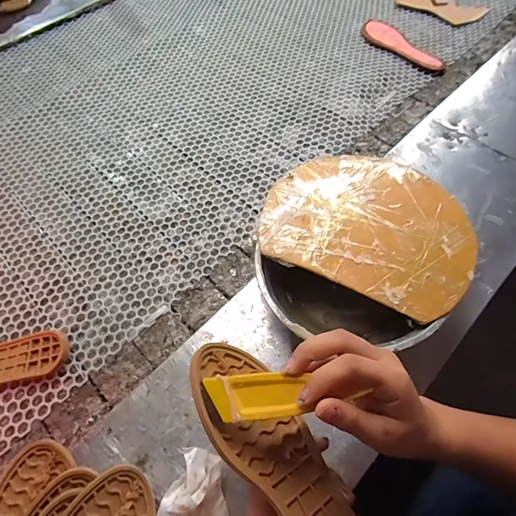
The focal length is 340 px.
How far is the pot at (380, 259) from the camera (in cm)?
42.0
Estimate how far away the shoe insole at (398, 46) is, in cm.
72.4
